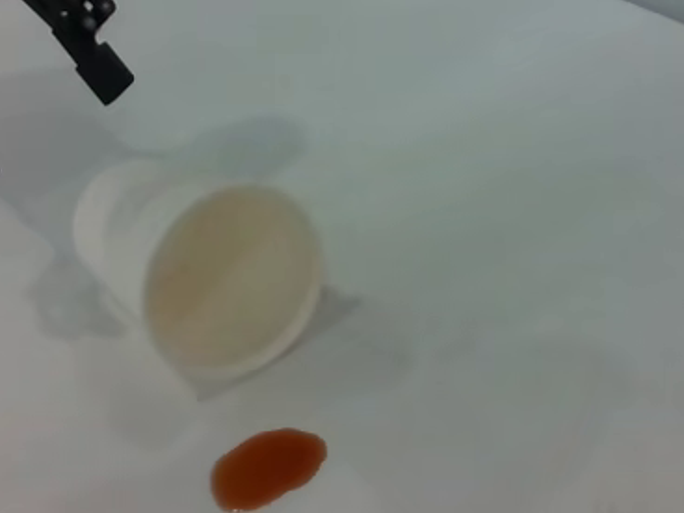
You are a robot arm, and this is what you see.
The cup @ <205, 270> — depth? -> 40.8 centimetres
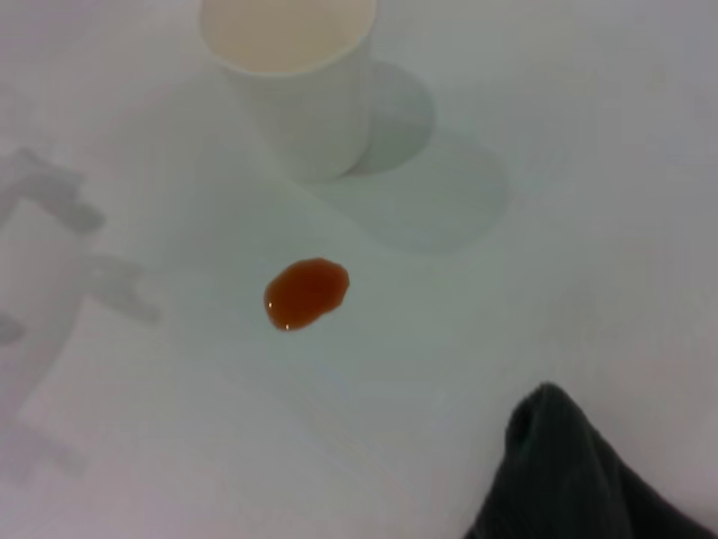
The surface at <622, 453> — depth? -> 26.3 centimetres
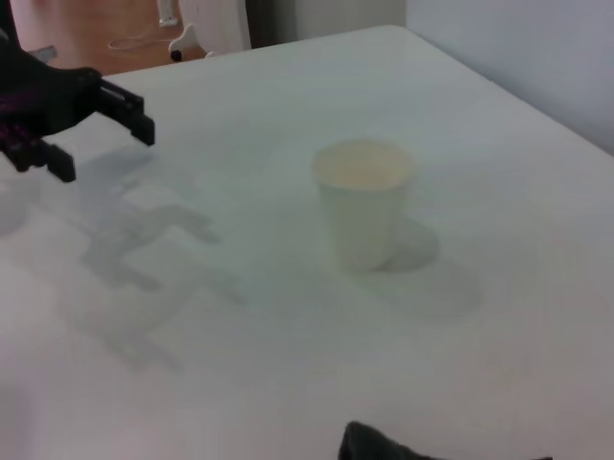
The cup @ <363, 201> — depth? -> 38.9 centimetres
